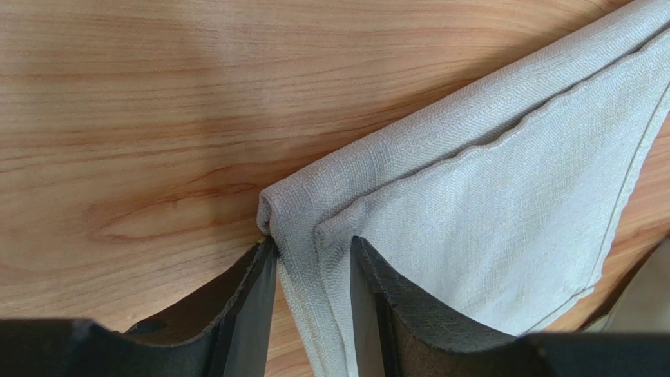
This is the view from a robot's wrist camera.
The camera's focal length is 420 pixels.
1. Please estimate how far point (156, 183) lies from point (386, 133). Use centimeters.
7.9 cm.
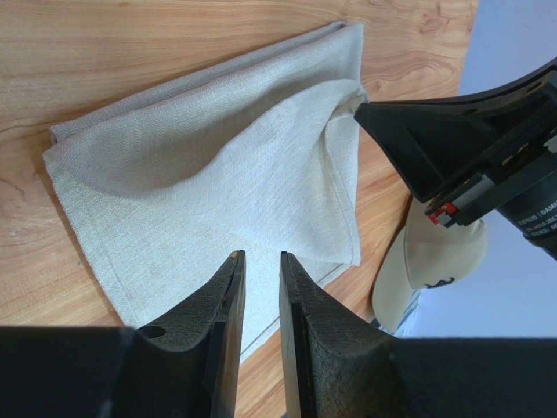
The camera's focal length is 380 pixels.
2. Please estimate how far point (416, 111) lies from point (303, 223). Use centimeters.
13.0 cm.
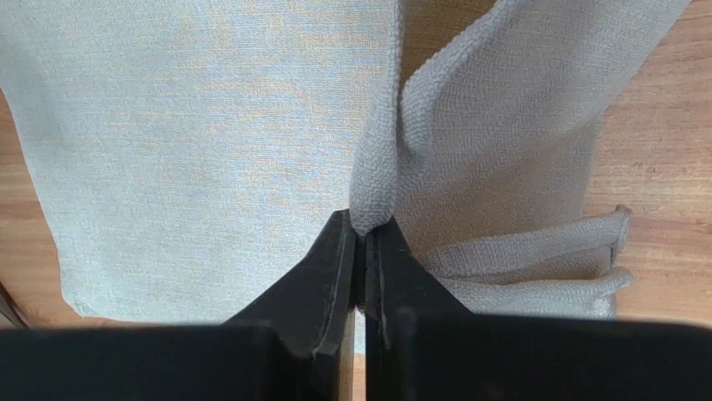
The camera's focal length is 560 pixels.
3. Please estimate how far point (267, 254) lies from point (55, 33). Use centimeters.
17.5 cm.
